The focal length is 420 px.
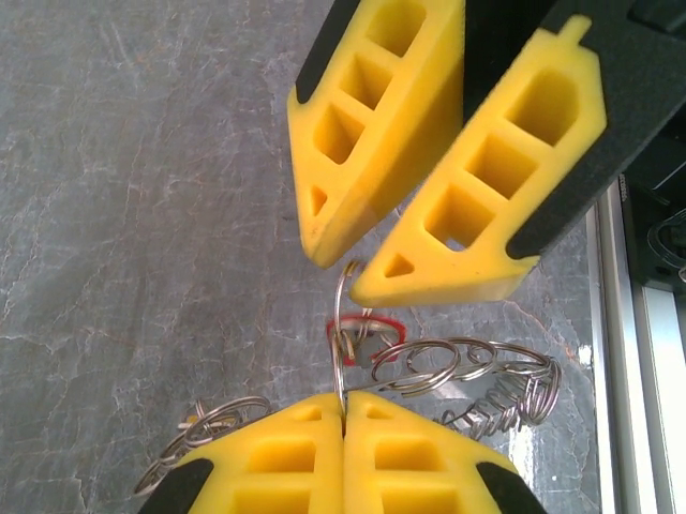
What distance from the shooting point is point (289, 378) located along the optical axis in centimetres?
26.3

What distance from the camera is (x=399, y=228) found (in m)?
0.085

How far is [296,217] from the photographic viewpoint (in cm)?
32.8

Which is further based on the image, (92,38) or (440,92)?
(92,38)

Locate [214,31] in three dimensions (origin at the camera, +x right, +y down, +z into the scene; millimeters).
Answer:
(-135, -249, 459)

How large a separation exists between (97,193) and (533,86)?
34.8 centimetres

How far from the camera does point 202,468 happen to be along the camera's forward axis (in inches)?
2.43

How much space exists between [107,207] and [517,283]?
0.331 meters

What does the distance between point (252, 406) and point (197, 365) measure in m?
0.044

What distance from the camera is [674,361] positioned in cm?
27.6

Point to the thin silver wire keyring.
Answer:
[341,338]

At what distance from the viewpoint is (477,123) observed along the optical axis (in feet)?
0.253

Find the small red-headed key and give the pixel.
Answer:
(377, 319)

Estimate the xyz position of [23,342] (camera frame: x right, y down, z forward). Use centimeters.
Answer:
(-20.4, 5.5, 27.0)

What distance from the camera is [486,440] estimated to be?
0.815 feet

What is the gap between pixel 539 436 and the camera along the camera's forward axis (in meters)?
0.249

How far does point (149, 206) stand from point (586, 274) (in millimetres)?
337

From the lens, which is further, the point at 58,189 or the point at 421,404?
the point at 58,189

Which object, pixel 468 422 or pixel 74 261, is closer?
pixel 468 422
